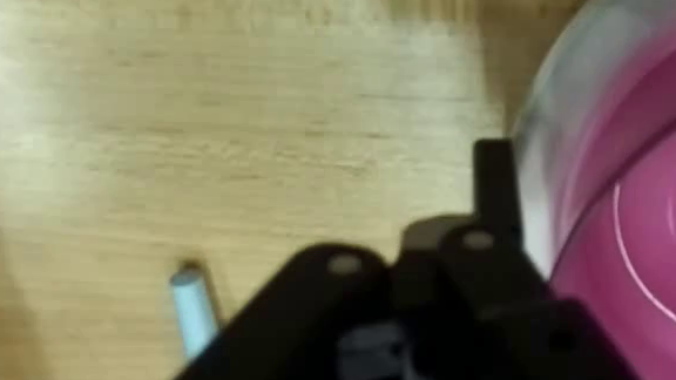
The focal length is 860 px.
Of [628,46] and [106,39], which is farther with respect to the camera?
[106,39]

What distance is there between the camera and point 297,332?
10.6cm

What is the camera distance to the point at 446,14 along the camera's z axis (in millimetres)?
175

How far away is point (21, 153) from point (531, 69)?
0.119m

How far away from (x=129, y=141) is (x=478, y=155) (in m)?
0.089

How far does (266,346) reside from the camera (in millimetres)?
104

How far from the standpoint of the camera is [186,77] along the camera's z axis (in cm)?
19.4

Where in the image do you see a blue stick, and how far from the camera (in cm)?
[195, 312], 22.1 cm

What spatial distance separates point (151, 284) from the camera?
0.749 ft

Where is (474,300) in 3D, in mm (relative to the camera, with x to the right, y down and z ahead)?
(17, 14, 109)

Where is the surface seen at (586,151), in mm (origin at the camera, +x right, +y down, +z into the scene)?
(47, -7, 157)

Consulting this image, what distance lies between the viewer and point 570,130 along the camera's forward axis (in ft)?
0.513

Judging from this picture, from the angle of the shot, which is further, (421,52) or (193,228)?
(193,228)

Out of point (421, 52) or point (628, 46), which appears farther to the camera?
point (421, 52)

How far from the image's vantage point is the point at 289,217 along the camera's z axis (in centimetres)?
21.0

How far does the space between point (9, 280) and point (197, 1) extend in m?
0.095

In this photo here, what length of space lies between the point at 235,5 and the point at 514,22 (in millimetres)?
58

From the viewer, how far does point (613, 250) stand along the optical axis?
0.600ft
